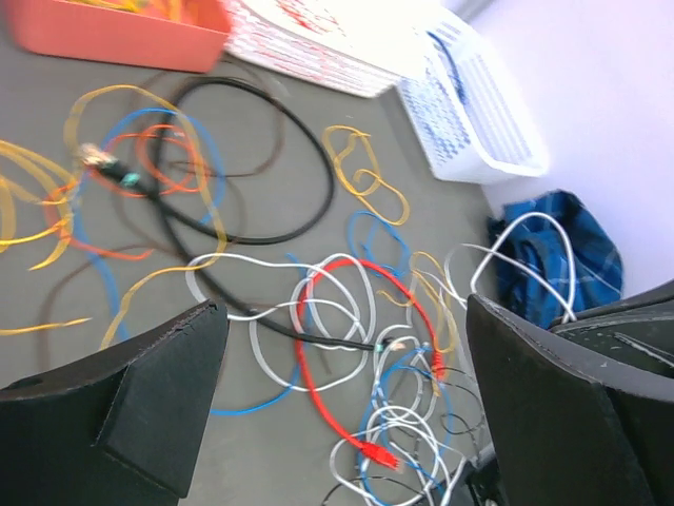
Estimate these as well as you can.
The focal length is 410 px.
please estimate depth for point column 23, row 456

58 millimeters.

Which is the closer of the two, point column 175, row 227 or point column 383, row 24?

Point column 175, row 227.

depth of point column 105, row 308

294 millimeters.

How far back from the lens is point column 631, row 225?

671 millimeters.

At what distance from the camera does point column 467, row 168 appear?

634 millimeters.

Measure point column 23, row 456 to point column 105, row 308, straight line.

267 millimeters.

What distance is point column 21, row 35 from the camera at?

319 millimeters.

